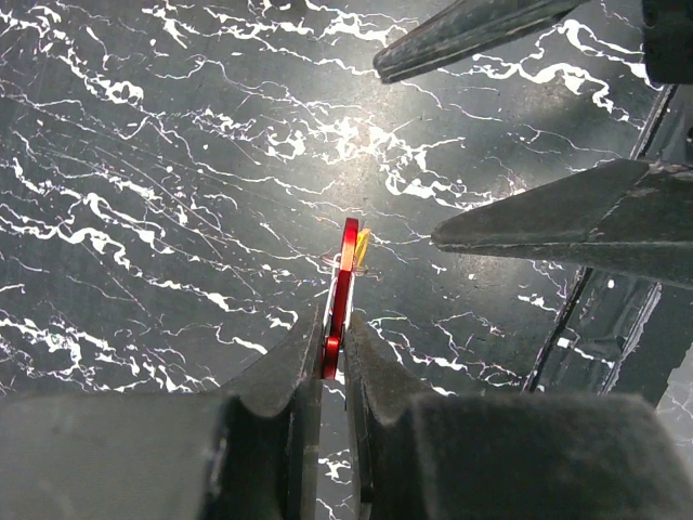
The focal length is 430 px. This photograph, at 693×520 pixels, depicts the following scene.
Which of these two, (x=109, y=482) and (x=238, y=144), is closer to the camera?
(x=109, y=482)

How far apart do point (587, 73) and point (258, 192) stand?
1.143ft

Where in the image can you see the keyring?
(343, 294)

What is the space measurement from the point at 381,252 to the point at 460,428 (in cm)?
41.9

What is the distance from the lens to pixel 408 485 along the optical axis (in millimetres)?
31

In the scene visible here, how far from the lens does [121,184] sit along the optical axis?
1.561 ft

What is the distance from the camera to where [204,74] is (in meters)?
0.451

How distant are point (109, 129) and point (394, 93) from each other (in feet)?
1.037

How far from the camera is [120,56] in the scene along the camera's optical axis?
460mm

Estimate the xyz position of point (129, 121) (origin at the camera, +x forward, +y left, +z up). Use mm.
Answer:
(466, 232, 156)

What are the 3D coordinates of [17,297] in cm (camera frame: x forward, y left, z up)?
(50.8, 38.9, -4.2)

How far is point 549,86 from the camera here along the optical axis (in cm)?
41.1

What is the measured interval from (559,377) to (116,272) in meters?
0.504

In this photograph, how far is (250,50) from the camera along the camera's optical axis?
442mm

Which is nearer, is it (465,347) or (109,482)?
(109,482)

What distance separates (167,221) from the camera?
0.474 meters

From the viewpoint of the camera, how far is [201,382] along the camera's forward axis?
1.612 ft

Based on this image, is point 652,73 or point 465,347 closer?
point 652,73

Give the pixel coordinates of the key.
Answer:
[363, 247]
